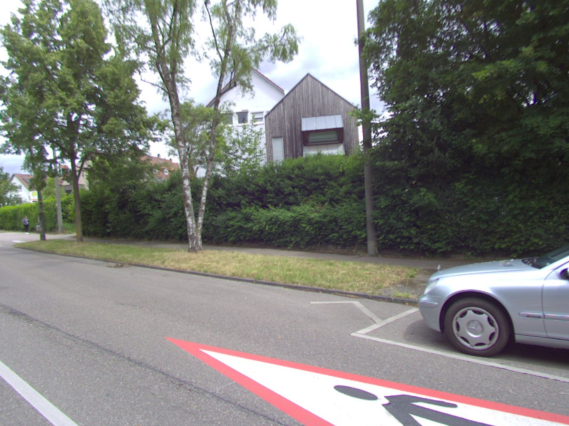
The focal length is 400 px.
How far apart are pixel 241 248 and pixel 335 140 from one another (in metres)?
11.1

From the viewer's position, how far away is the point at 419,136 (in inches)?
432

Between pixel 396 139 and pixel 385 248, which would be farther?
pixel 385 248

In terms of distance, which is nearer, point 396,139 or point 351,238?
point 396,139

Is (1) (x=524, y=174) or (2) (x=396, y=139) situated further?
(2) (x=396, y=139)

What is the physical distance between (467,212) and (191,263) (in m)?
7.87

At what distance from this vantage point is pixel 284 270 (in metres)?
9.66

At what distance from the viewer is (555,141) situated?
8.46 metres

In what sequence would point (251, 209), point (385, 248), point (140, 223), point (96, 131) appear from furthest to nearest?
point (140, 223) > point (96, 131) > point (251, 209) > point (385, 248)

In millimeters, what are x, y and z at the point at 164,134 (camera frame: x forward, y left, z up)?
(21769, 6577, 4199)

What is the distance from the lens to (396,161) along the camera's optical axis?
10.9 metres

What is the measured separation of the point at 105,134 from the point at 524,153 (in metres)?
19.5

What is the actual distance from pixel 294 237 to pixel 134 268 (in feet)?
18.6

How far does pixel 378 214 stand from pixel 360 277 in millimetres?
4028

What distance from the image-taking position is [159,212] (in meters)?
20.9

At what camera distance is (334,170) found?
14330 mm

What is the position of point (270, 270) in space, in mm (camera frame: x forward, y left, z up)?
(9922, 364, -1397)

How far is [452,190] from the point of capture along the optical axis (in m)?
10.8

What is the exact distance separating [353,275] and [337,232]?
4958mm

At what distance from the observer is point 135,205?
23269 mm

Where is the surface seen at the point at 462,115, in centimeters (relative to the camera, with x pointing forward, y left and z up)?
(1002, -438, 233)

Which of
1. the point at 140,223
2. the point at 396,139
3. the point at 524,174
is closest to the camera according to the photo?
the point at 524,174

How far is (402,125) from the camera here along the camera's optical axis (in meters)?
10.6
